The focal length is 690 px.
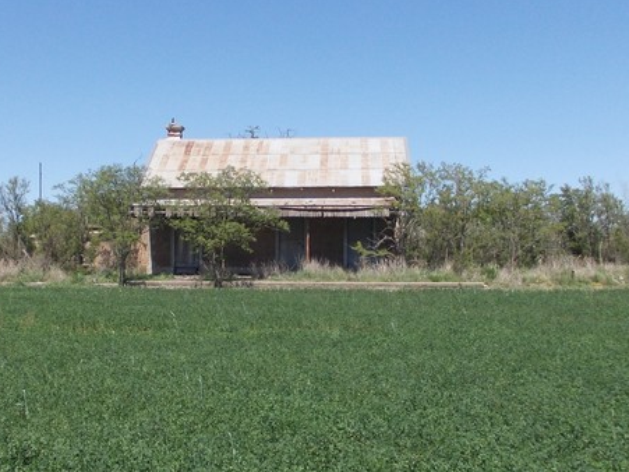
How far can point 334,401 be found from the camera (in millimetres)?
7255

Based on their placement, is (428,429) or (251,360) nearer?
(428,429)

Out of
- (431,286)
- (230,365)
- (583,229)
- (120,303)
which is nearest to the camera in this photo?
(230,365)

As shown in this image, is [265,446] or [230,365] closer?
[265,446]

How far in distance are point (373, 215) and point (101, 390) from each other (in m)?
19.5

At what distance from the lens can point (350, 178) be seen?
29.8 m

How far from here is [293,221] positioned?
2854 centimetres

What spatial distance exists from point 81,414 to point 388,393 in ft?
10.8

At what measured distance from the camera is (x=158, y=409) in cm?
679

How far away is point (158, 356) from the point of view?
9931mm

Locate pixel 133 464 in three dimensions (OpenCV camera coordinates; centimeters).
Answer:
(-136, 172, 505)

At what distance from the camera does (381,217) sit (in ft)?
88.9

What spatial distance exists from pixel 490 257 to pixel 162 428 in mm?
22857

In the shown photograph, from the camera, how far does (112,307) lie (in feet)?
51.2

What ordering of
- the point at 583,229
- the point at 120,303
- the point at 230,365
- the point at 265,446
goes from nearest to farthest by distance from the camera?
the point at 265,446
the point at 230,365
the point at 120,303
the point at 583,229

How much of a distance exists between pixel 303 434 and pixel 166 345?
5.77m

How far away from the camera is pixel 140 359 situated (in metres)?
9.70

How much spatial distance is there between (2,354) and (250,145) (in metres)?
23.4

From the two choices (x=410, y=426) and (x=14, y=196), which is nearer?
(x=410, y=426)

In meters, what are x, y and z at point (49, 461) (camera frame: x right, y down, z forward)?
(-2.06, 1.76, 5.17)

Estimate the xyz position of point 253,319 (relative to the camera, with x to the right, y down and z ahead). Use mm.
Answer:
(-1277, 1720, 14165)

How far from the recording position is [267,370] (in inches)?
346

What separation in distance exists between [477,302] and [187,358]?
10.1 m
